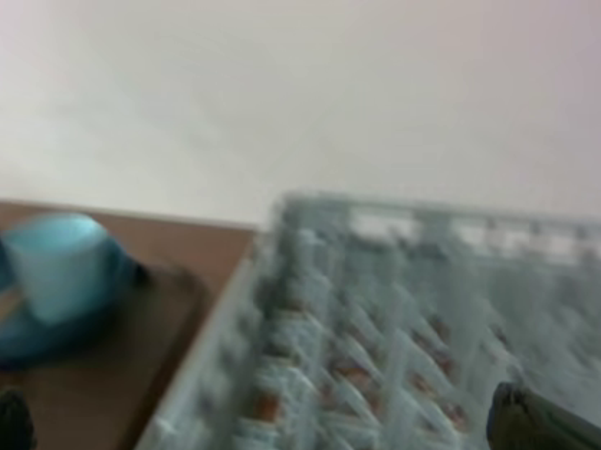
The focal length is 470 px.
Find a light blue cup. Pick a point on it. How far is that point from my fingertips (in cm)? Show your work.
Where the fingertips would meet: at (247, 427), depth ≈ 9.5 cm
Light blue cup: at (62, 295), depth ≈ 39.7 cm
Ahead = object depth − fingertip depth = 39.7 − 9.5 = 30.2 cm
Right of the fingertips ≈ -15.9 cm
Down from the fingertips ≈ -0.2 cm
Straight-line distance = √(ahead² + right² + down²) = √(30.2² + (-15.9)² + (-0.2)²) = 34.1 cm
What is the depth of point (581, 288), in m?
0.41
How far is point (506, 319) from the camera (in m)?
0.42
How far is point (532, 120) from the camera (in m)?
0.52
